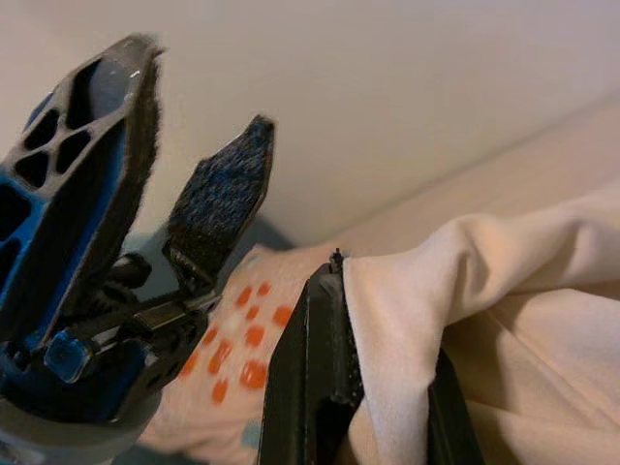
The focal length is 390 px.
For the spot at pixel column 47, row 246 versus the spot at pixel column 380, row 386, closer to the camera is the spot at pixel column 380, row 386.
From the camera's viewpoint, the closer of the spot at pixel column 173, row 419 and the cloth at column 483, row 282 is the cloth at column 483, row 282.
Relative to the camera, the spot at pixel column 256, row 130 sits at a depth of 5.3 inches.
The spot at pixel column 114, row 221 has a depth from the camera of 3.5 inches.
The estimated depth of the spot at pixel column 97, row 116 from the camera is 3.4 inches.
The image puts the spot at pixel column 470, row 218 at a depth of 3.7 inches.
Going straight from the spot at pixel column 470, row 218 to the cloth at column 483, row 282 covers 0.7 inches.
